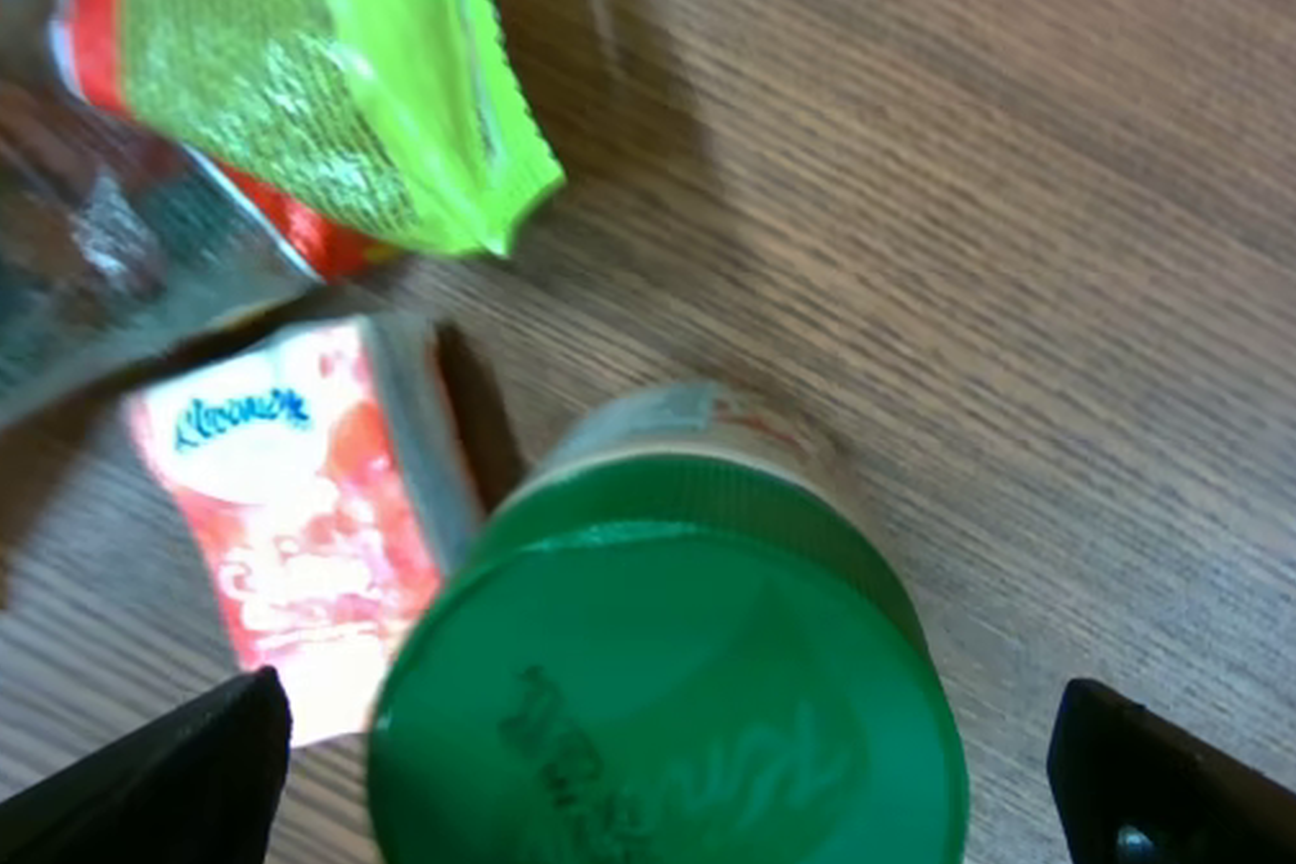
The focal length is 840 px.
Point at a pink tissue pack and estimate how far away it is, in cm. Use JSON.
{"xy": [294, 531], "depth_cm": 14.5}
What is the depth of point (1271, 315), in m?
0.15
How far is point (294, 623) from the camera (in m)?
0.15
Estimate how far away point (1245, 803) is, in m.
0.07
